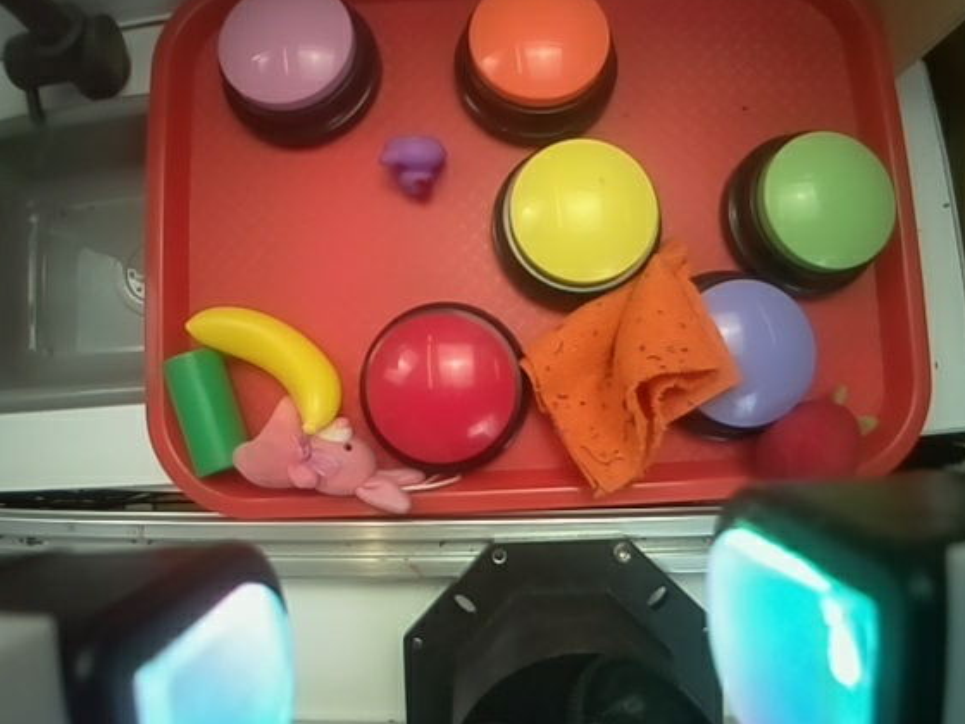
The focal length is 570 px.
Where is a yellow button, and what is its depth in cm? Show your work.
Location: (581, 216)
Edges: (521, 166), (640, 268)
Size in the image = √((640 - 521)² + (268 - 166)²) = 157 px
Physical size ≈ 7.6 cm
Depth = focal length · physical size / size in the image = 570 · 7.6 / 157 = 27.6 cm
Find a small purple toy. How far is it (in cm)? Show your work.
Location: (416, 162)
Edges: (399, 187), (424, 136)
Size in the image = √((424 - 399)² + (187 - 136)²) = 57 px
Physical size ≈ 2.8 cm
Depth = focal length · physical size / size in the image = 570 · 2.8 / 57 = 28.0 cm
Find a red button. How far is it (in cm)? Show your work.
Location: (443, 386)
Edges: (443, 305), (443, 468)
Size in the image = 468 - 305 = 163 px
Physical size ≈ 7.8 cm
Depth = focal length · physical size / size in the image = 570 · 7.8 / 163 = 27.3 cm
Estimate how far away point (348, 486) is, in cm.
27.2
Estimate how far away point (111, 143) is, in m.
0.312
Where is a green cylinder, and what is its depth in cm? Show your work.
Location: (205, 411)
Edges: (188, 352), (226, 470)
Size in the image = √((226 - 188)² + (470 - 352)²) = 124 px
Physical size ≈ 6.1 cm
Depth = focal length · physical size / size in the image = 570 · 6.1 / 124 = 28.0 cm
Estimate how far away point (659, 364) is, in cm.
24.6
